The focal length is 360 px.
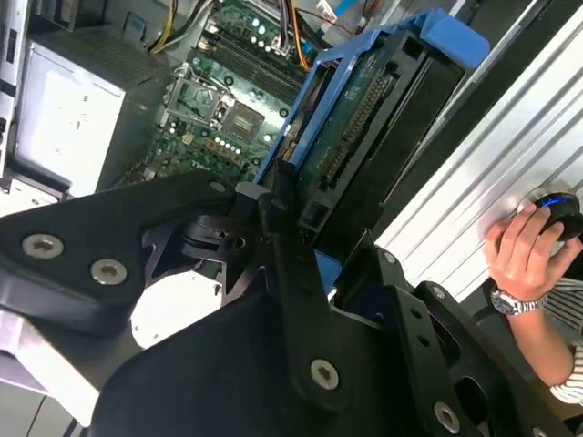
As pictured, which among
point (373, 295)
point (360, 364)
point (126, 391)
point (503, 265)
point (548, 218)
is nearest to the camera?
point (126, 391)

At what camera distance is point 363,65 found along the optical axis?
0.446 feet

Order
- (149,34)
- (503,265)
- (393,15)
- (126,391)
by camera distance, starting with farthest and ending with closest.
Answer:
(503,265) → (149,34) → (393,15) → (126,391)

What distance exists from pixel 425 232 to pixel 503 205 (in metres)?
0.111

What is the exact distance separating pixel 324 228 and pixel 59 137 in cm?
30.8

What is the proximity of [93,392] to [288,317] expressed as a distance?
0.122 feet

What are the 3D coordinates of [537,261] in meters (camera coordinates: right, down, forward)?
(0.323, 0.060, 0.466)

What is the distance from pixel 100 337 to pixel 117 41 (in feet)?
1.313

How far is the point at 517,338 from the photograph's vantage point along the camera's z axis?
62.9 cm

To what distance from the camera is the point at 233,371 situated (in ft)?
0.221

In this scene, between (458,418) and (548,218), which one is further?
(548,218)

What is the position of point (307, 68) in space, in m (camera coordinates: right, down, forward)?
(0.018, -0.157, 0.383)

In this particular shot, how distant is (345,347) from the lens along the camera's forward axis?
84 millimetres

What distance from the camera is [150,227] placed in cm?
8.7

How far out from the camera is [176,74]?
405 mm

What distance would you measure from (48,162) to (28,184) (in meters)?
0.029

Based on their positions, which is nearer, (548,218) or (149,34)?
(149,34)

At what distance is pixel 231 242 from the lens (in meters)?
0.119

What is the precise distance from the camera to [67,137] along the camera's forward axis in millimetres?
324

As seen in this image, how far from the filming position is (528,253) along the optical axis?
473 mm

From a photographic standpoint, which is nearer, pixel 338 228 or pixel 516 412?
pixel 516 412

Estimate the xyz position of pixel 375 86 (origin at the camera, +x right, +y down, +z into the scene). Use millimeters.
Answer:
(27, -40, 112)

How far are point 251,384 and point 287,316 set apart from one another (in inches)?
0.58
